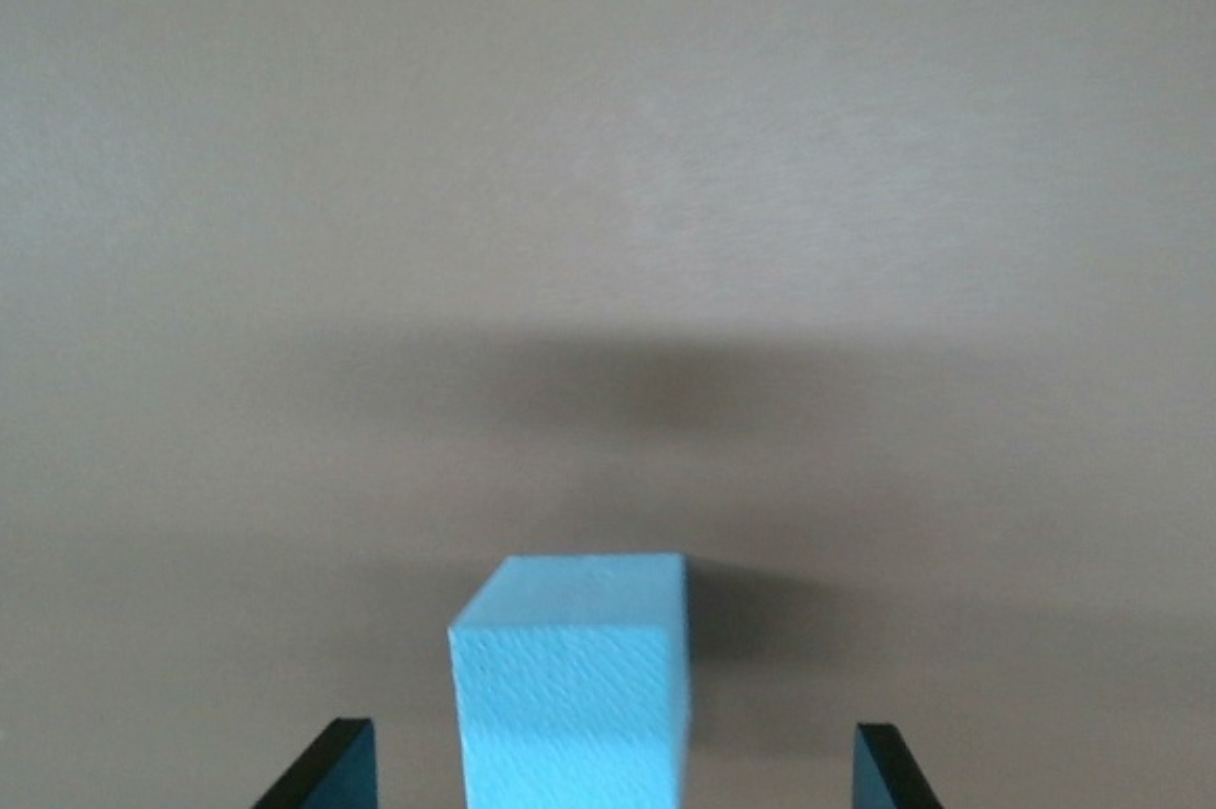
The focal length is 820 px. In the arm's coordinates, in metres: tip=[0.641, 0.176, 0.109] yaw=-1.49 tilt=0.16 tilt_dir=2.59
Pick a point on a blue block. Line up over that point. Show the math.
Blue block: at (571, 675)
Going straight down, the gripper lands at: (652, 609)
Gap right in the image ~ -0.021 m
Gap up in the image ~ -0.016 m
Image right, in the arm's axes = (cos(yaw), sin(yaw)) = (cos(-1.49), sin(-1.49)) = (0.081, -0.997)
Image up, in the arm's axes = (-sin(yaw), cos(yaw)) = (0.997, 0.081)
Move = gap right * image right + gap up * image up = -0.021 * (0.081, -0.997) + (-0.016) * (0.997, 0.081) = (-0.018, 0.020) m
Goal = tip + move = (0.641, 0.176) + (-0.018, 0.020) = (0.623, 0.196) m
Length of the move = sqrt((-0.018)**2 + 0.020**2) = 0.027 m
Lined up before moving (within 0.02 m)? 0.027 >= 0.02, so no
